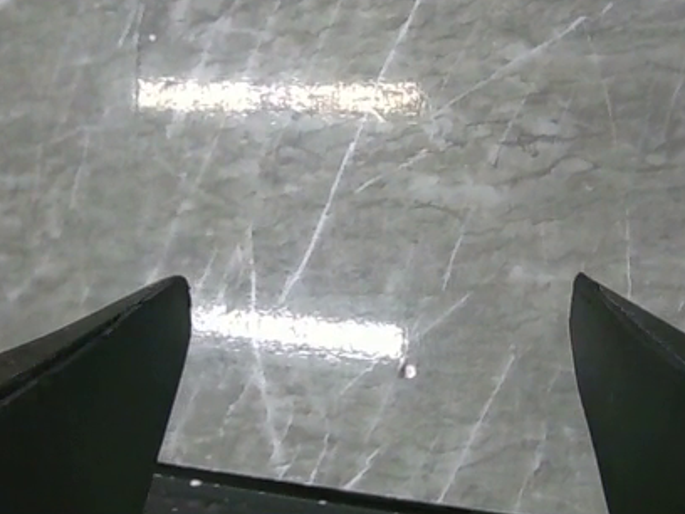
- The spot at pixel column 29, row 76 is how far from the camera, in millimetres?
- Estimated at 420 mm.
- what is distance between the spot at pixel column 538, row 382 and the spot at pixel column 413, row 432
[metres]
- Just about 0.074 m.
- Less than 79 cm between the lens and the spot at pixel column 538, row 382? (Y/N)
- Y
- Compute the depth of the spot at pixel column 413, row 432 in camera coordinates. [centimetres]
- Roughly 36.9 cm from the viewpoint.
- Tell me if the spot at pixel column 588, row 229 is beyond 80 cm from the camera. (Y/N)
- N
